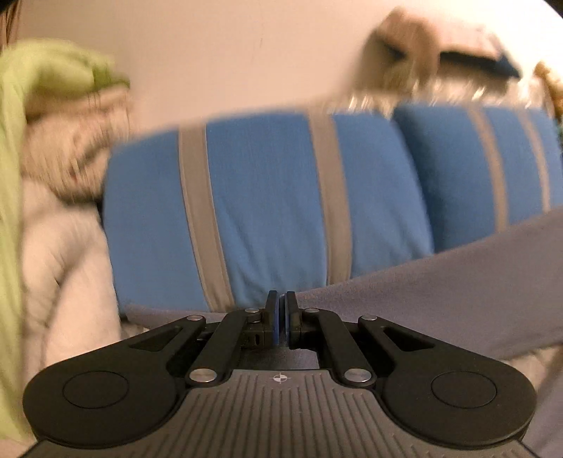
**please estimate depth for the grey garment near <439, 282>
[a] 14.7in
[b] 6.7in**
[b]

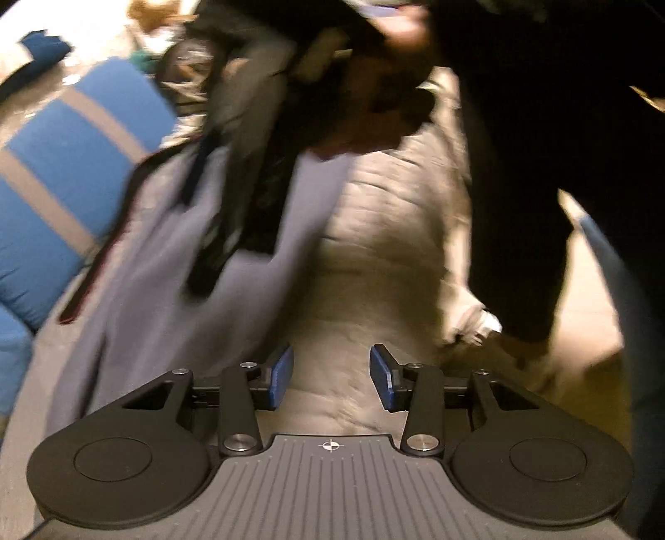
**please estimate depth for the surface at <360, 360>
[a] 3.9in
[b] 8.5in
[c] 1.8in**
[b]

